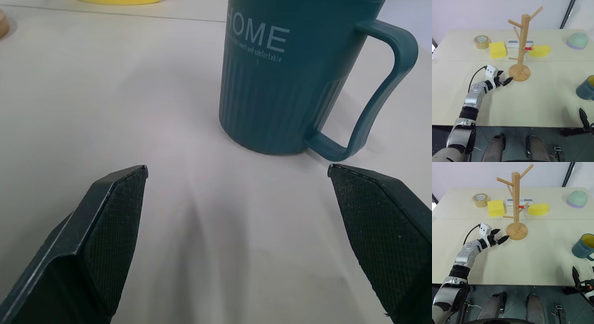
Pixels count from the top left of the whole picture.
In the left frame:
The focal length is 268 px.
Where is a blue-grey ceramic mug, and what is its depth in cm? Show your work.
Position in the image: (287, 74)
Edges: (222, 70), (398, 84)
Size in the image = √((398 - 222)² + (84 - 70)²) = 177 px
Physical size ≈ 9.3 cm
Distance from the camera = focal length × physical size / size in the image = 268 × 9.3 / 177 = 14.1 cm
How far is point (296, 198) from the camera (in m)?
0.15
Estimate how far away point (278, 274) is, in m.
0.12
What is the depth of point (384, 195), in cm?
7.1
